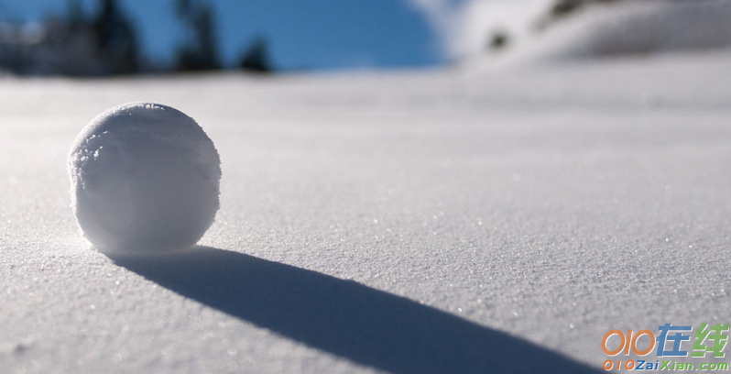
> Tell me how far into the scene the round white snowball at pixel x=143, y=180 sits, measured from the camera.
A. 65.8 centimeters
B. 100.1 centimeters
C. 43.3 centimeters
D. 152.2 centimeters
C.
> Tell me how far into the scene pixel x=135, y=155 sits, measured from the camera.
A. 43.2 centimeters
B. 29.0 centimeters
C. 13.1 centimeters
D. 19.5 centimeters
A.
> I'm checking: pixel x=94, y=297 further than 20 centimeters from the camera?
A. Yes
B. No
A.
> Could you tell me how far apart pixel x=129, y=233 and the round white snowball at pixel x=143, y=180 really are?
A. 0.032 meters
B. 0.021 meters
A.
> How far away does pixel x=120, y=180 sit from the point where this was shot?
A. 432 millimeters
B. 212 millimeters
A.
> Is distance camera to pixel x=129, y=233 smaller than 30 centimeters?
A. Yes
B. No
B.
